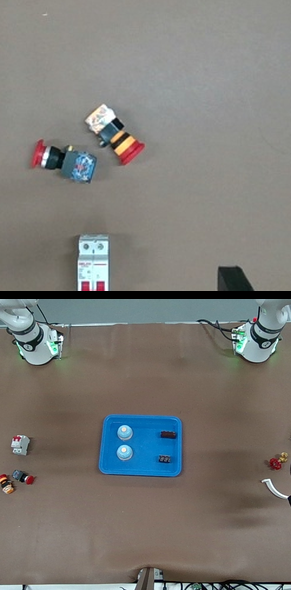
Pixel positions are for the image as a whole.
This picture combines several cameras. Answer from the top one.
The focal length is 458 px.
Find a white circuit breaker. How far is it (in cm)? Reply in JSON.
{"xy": [93, 269], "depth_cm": 52.7}
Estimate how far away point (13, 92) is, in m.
0.594
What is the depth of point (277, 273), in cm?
59.2
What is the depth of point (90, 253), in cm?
54.6
